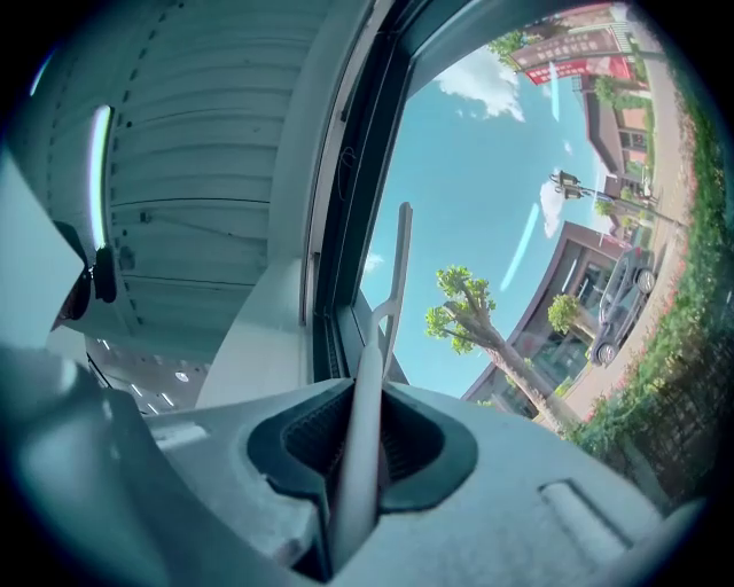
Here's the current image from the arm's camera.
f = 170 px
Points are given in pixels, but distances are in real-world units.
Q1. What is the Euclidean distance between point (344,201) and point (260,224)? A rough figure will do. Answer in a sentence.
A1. The segment joining point (344,201) and point (260,224) has a length of 113 centimetres.

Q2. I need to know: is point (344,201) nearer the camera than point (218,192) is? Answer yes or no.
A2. yes

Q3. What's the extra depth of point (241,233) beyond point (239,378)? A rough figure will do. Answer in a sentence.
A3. The distance from the camera to point (241,233) exceeds that to point (239,378) by 82 centimetres.

